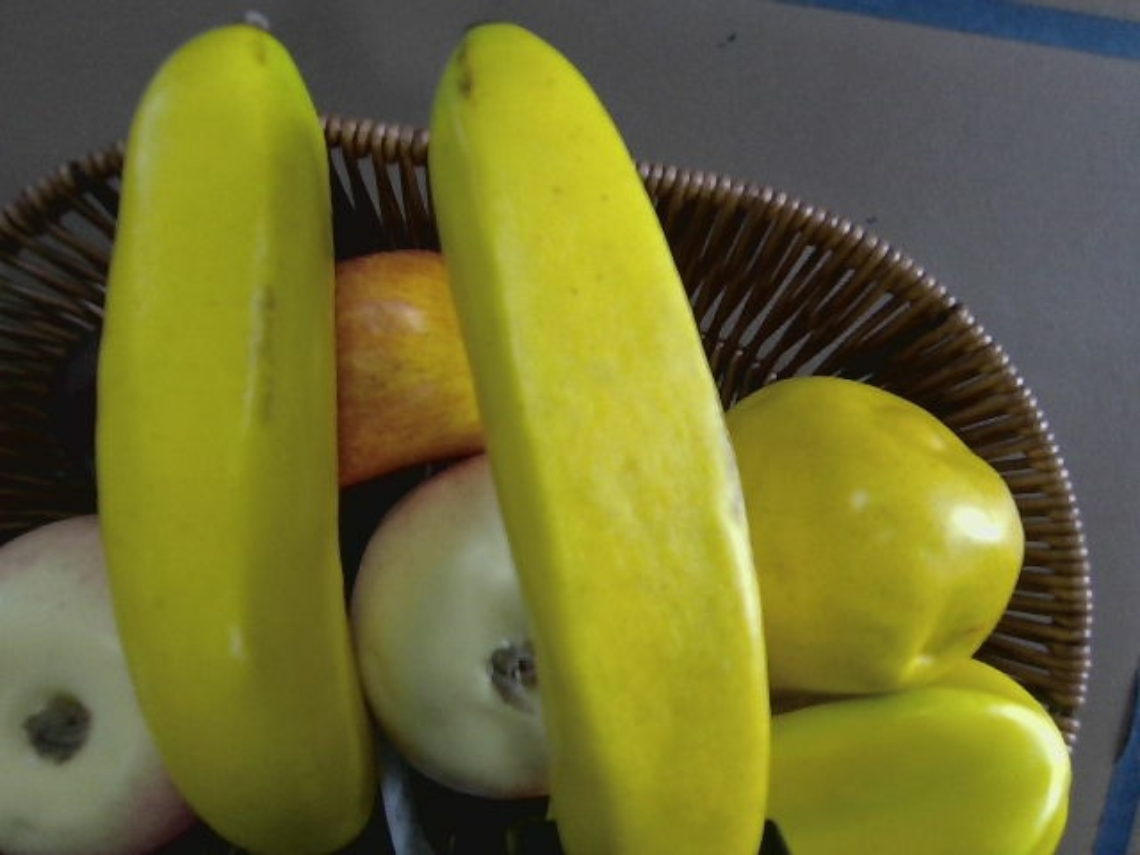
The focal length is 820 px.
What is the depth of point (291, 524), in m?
0.149
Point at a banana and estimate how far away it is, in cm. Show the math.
Pixel: (595, 390)
Opposite edges: (492, 464), (723, 419)
Size in pixels = sqrt((723 - 492)^2 + (464 - 419)^2) = 235 px
True size: about 3.4 cm
Depth = focal length * true size / size in pixels = 820 * 3.4 / 235 = 11.9 cm
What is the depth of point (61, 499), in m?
0.236
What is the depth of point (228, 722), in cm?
14.7
